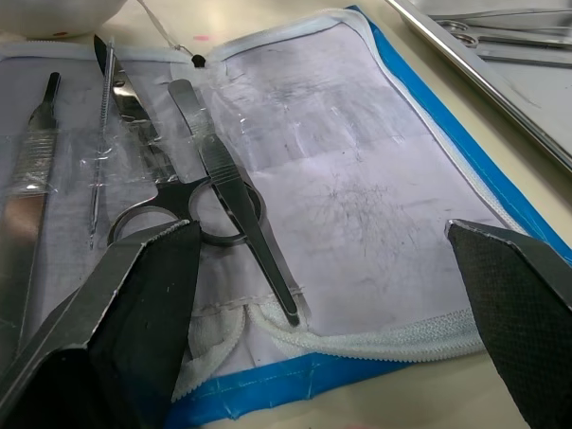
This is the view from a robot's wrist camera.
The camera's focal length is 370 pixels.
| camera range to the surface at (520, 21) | 21 centimeters |
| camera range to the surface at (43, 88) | 14 centimeters |
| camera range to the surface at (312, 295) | 9 centimeters |
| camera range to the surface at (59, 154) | 12 centimeters |
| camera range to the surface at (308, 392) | 8 centimeters |
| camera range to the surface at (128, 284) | 6 centimeters |
